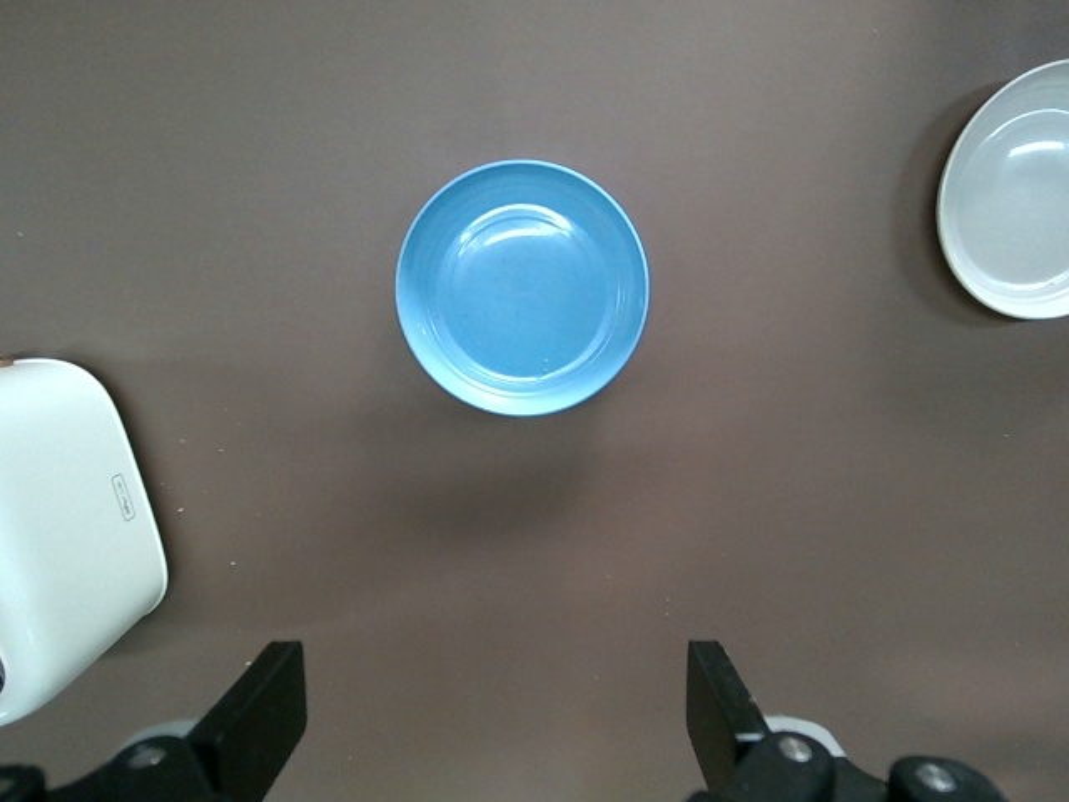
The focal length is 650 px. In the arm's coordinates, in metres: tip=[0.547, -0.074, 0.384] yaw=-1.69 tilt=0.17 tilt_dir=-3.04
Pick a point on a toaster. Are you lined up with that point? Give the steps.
Toaster: at (59, 535)
Where the gripper would land: (509, 365)
Gap right in the image ≈ -0.308 m
Gap up in the image ≈ -0.085 m
Image right, in the arm's axes = (cos(yaw), sin(yaw)) = (cos(-1.69), sin(-1.69)) = (-0.119, -0.993)
Image up, in the arm's axes = (-sin(yaw), cos(yaw)) = (0.993, -0.119)
Move = gap right × image right + gap up × image up = -0.308 × (-0.119, -0.993) + (-0.085) × (0.993, -0.119) = (-0.048, 0.316) m
Goal = tip + move = (0.547, -0.074) + (-0.048, 0.316) = (0.499, 0.242) m
Distance to move = √((-0.048)² + 0.316²) = 0.320 m
Lined up (within 0.02 m)? 0.320 ≥ 0.02, so no
